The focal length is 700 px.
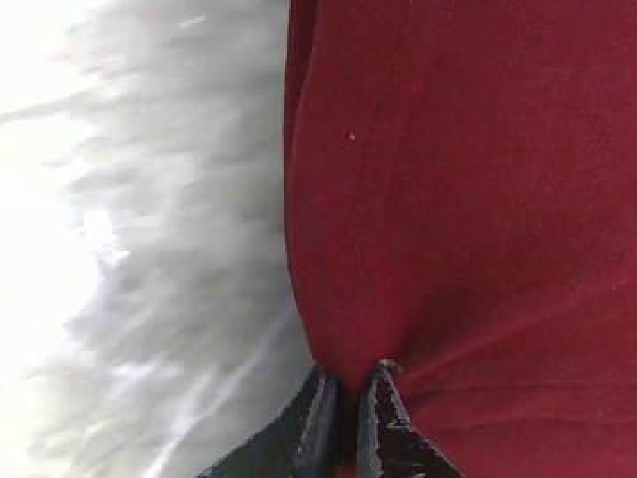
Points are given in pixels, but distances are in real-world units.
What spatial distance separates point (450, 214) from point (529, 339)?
0.114ft

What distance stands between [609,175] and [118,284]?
0.103 m

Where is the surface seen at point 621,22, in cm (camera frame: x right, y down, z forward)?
(6.0, -4.3, 13.6)

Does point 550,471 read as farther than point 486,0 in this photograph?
Yes

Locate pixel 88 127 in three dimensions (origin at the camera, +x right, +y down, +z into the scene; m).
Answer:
(-0.040, -0.019, 0.130)

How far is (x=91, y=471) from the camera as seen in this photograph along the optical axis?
151 mm

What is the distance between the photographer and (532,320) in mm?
150

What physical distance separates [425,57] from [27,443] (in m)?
0.112

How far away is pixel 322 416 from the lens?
0.362ft

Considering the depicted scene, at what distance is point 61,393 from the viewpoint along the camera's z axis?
0.144 metres

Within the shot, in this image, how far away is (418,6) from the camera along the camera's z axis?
0.427 feet

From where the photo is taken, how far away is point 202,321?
144mm

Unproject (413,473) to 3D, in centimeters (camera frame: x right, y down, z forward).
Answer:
(1.2, 2.9, 8.5)

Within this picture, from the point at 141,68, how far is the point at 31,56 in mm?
18

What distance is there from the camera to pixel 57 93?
127 mm

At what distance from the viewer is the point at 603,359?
0.514ft

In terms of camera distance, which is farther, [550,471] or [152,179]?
[550,471]

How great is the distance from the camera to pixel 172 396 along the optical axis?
0.487 ft

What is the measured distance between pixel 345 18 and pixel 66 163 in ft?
0.185

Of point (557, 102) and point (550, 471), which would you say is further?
point (550, 471)

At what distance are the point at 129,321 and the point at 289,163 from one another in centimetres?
4.5
